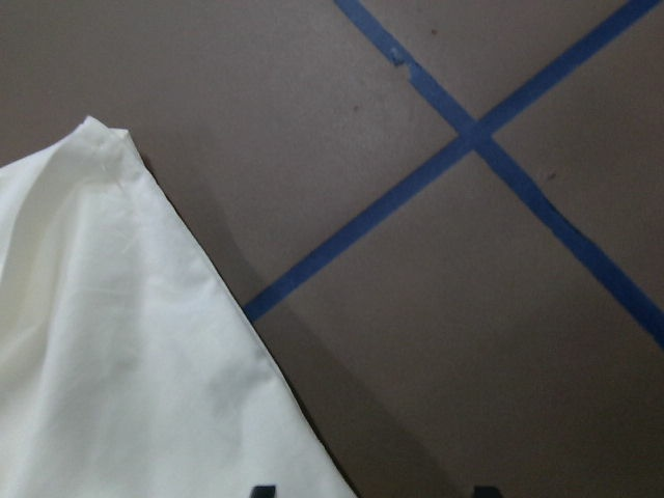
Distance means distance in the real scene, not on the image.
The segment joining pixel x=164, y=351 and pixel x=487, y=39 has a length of 21 cm.
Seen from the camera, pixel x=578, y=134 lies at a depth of 21 cm.
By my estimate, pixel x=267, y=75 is 26 cm from the camera.
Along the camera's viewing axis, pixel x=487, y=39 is 23 cm out.
